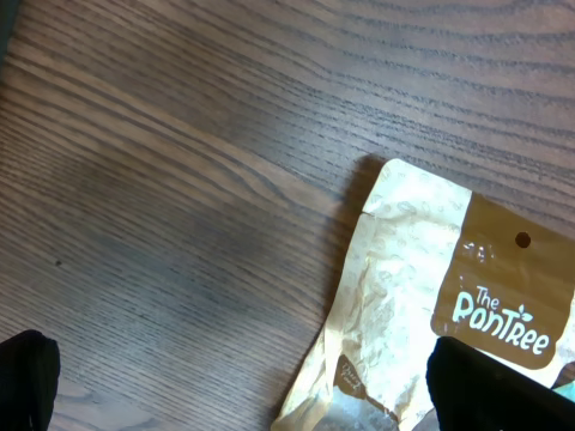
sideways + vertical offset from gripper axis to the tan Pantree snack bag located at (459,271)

Right: 9.9 cm / down: 2.6 cm

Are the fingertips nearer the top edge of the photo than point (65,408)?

Yes

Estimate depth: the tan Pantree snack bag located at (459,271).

Approximately 17.2 cm

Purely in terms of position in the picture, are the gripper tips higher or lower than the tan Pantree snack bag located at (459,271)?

Lower

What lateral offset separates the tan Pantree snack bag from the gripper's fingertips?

Right: 9.9 cm

